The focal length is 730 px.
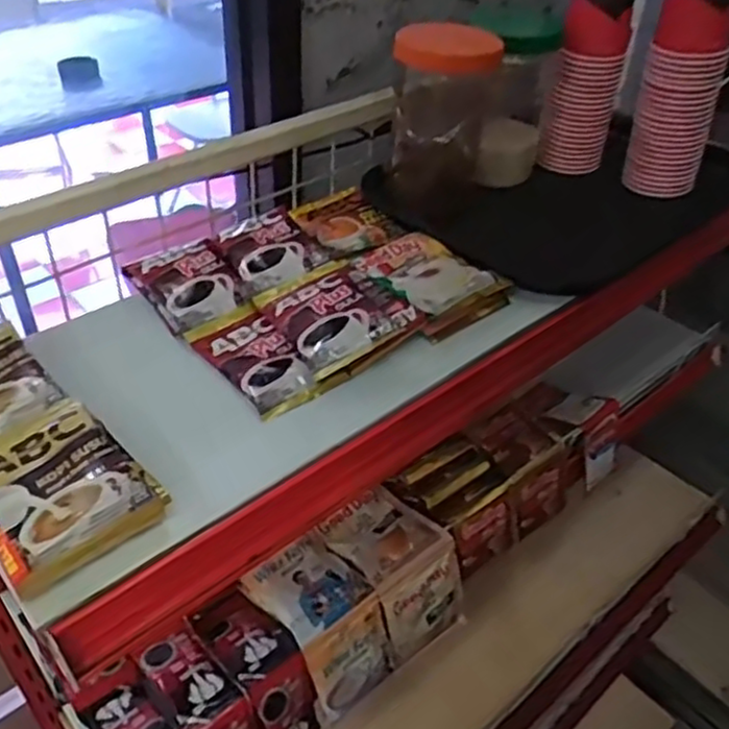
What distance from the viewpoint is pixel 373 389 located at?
0.54 meters

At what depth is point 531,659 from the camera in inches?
48.19

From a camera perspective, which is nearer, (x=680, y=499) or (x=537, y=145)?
(x=537, y=145)

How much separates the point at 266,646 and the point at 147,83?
1.86 metres

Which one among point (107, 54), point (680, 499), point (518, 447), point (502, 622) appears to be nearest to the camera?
point (518, 447)

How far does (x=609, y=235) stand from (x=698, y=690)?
3.204 ft

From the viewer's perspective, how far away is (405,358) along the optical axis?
1.839 ft

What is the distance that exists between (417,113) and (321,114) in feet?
0.29

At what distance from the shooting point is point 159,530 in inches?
17.08

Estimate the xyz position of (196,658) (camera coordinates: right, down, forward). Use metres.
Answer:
(-0.135, 0.236, 0.584)

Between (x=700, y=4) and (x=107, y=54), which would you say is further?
(x=107, y=54)

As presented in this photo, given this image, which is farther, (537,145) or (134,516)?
(537,145)

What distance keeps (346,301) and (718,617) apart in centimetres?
111.5

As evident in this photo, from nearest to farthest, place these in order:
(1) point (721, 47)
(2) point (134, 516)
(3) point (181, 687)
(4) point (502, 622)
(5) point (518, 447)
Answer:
(2) point (134, 516), (3) point (181, 687), (1) point (721, 47), (5) point (518, 447), (4) point (502, 622)

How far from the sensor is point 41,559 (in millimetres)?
377

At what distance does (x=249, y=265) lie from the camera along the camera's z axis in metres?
0.59

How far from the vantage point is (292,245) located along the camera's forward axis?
59.8 centimetres

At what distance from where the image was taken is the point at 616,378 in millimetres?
1125

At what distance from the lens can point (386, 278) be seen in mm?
599

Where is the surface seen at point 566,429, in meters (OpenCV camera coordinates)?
(0.214, 0.068, 0.782)

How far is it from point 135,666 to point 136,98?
5.754 ft

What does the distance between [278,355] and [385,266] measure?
0.14m

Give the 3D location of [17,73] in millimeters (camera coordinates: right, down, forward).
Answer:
(-1000, -838, 2044)
